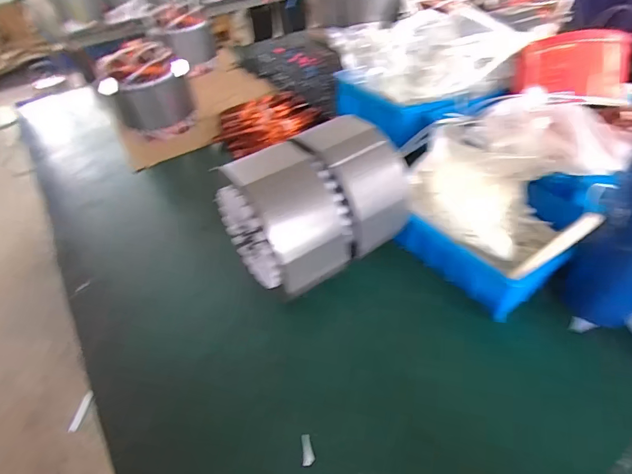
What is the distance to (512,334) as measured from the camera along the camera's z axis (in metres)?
0.406

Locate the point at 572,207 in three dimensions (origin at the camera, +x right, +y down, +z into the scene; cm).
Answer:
(27.5, -3.2, 40.9)

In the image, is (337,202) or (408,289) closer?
(337,202)

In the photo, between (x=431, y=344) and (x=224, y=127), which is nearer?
(x=431, y=344)

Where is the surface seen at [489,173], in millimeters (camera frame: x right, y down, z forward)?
(177, -65, 390)

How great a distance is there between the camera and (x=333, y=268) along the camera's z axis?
1.268 feet

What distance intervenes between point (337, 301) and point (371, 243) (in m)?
0.071

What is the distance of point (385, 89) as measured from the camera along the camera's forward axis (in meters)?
0.591

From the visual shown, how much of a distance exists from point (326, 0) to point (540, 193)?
39.26 inches

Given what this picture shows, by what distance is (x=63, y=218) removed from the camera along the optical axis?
59.7 centimetres

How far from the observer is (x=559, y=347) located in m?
0.388

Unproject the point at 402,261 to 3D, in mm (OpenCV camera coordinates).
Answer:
(99, 28, 438)

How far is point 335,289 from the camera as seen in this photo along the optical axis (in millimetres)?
399

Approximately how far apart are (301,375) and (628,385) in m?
0.299

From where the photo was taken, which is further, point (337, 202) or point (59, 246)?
point (59, 246)

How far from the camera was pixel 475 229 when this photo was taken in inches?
15.50

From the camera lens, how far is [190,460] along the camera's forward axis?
317 mm

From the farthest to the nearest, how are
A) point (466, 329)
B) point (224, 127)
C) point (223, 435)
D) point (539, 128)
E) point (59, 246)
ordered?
point (224, 127), point (59, 246), point (466, 329), point (539, 128), point (223, 435)

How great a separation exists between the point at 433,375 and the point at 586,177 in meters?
0.259

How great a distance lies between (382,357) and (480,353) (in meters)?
0.107

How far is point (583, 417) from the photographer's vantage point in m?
0.360

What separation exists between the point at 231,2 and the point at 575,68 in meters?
1.244

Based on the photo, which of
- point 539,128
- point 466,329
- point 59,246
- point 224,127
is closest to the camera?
point 539,128
